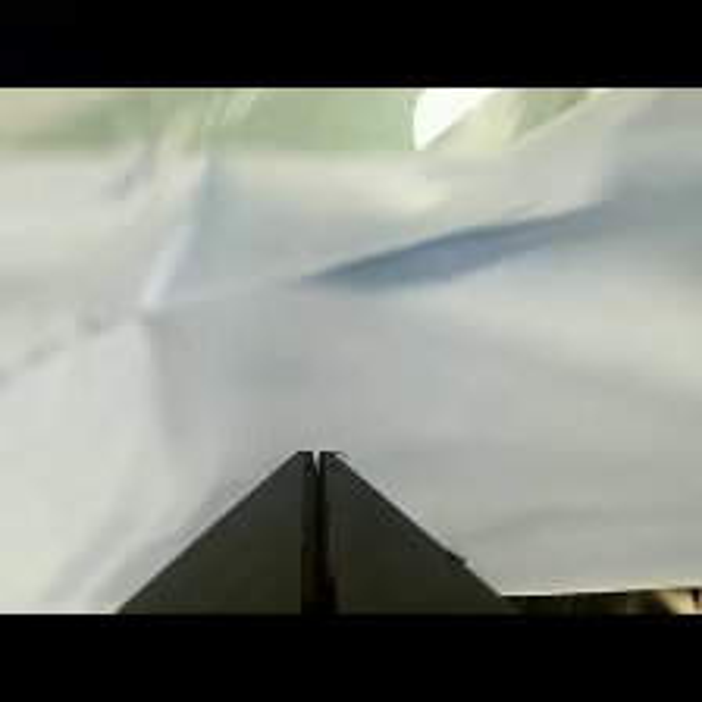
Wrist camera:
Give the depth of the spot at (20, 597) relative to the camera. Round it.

Roughly 10 in.

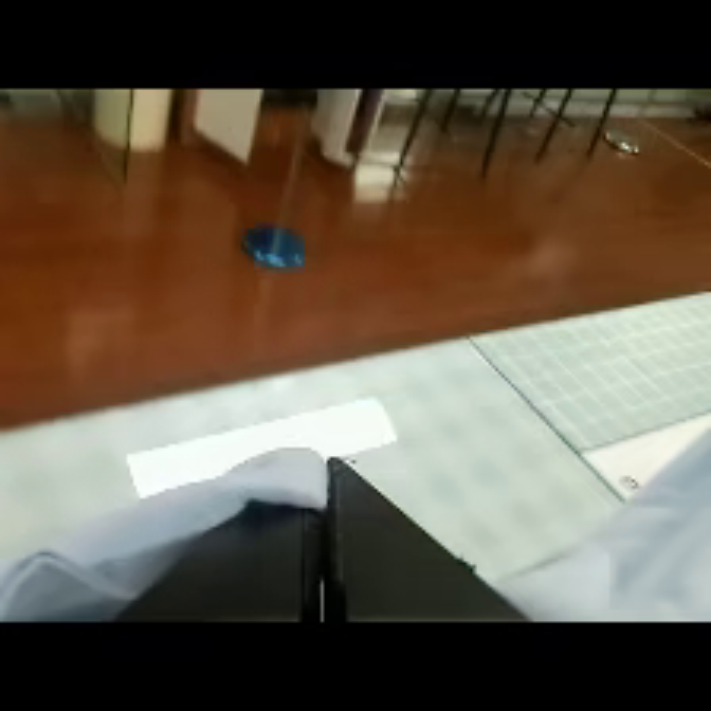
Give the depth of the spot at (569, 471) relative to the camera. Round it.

Roughly 42 in.

